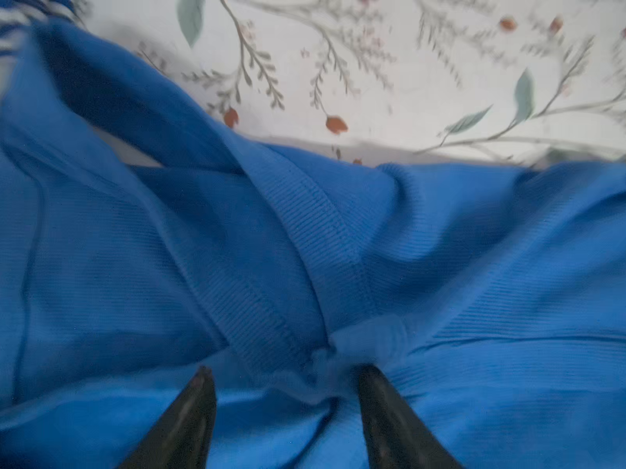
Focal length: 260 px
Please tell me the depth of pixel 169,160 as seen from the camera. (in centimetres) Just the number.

13.0

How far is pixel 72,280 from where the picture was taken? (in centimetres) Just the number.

11.9

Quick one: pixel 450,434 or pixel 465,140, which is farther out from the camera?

pixel 465,140

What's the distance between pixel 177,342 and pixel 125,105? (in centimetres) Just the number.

11.2

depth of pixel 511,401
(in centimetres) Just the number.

12.7

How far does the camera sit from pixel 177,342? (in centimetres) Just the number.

12.1

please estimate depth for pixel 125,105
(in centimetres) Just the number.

12.2

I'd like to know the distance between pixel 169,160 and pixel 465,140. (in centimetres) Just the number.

15.8

